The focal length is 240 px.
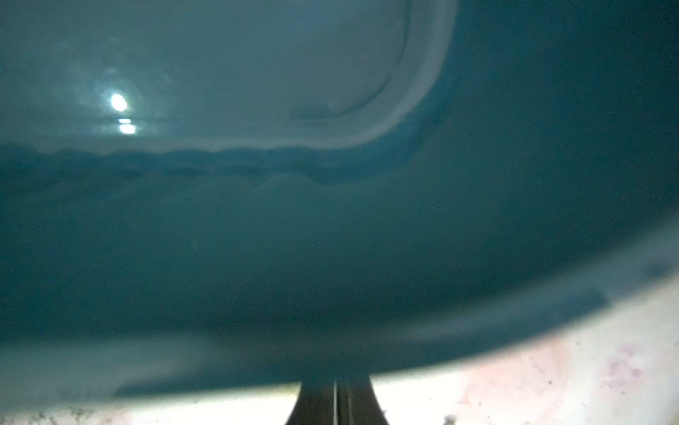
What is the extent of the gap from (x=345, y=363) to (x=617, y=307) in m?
0.121

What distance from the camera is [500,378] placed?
0.107m

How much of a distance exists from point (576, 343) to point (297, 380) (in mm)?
123

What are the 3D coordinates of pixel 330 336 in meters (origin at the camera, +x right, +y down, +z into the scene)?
(-0.002, 0.044, 0.088)

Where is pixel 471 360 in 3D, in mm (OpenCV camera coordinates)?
(59, 62, 104)

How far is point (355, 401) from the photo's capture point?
0.061 meters

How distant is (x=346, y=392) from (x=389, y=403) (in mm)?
48

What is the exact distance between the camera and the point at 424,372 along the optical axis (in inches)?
4.06

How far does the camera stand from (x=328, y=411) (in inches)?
2.63

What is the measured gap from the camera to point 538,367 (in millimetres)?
107

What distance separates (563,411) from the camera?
0.377ft

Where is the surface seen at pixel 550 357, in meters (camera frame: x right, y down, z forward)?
(0.096, 0.063, 0.106)

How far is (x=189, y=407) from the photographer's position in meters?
0.096

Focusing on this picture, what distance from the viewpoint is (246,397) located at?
0.097 m

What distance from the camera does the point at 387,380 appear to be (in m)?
0.101
